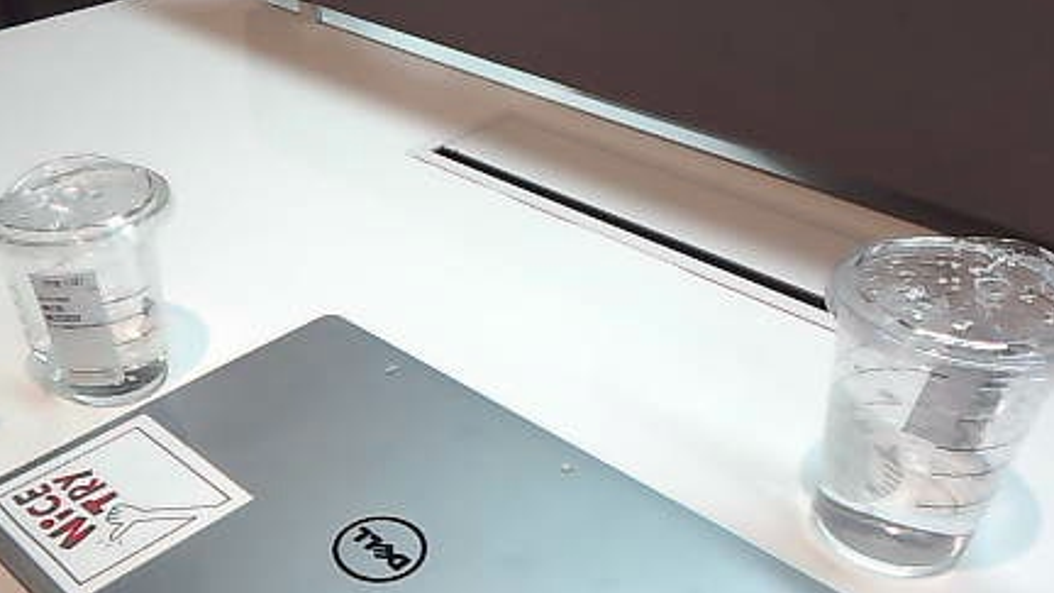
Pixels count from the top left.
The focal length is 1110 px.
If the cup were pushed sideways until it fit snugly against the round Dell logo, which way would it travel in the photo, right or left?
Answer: left
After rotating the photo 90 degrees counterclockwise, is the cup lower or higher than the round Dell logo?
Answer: higher
